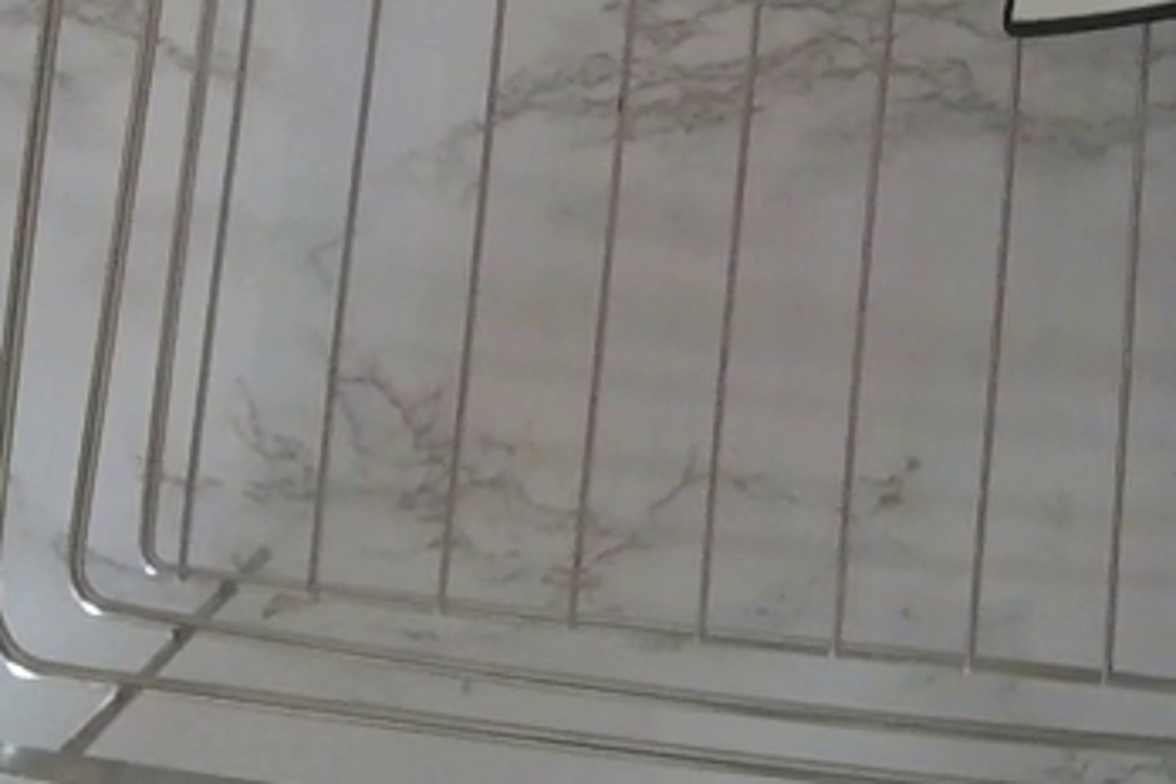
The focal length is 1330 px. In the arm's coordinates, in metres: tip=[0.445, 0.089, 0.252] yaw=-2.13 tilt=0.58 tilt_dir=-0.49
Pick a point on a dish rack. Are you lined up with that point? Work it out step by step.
Dish rack: at (630, 393)
Spot straight below the gripper: (659, 489)
Error right in the picture: about -0.007 m
Error up in the picture: about 0.023 m
Picture right, in the arm's axes = (cos(yaw), sin(yaw)) = (cos(-2.13), sin(-2.13)) = (-0.531, -0.848)
Picture up, in the arm's axes = (-sin(yaw), cos(yaw)) = (0.848, -0.531)
Move = error right * picture right + error up * picture up = -0.007 * (-0.531, -0.848) + 0.023 * (0.848, -0.531) = (0.023, -0.006) m
Target = tip + move = (0.445, 0.089) + (0.023, -0.006) = (0.468, 0.083) m
Length of the move = sqrt(0.023^2 + (-0.006)^2) = 0.024 m
Lined up (within 0.02 m)? 0.024 >= 0.02, so no
